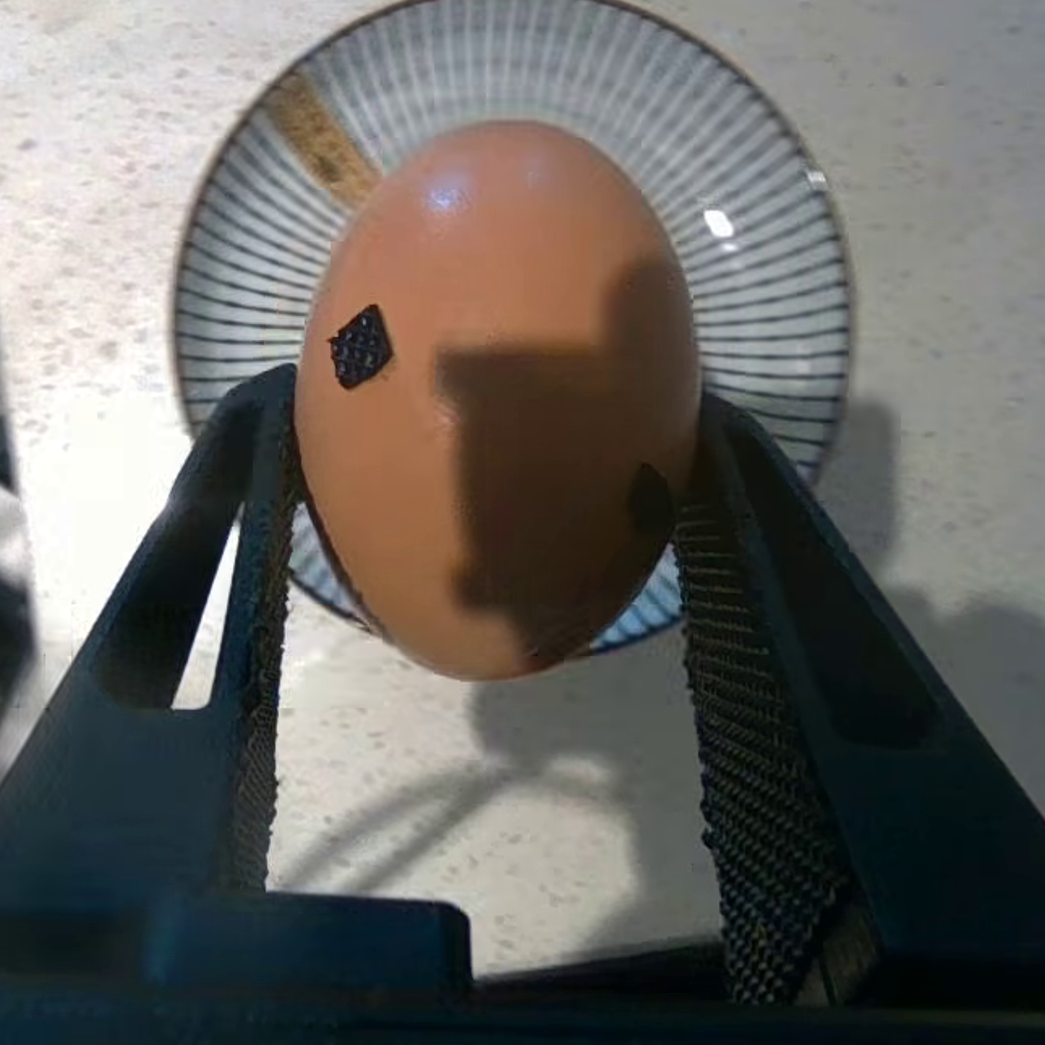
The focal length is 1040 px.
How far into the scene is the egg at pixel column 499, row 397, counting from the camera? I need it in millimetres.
95 mm.
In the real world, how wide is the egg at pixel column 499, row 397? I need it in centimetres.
4.2 cm.
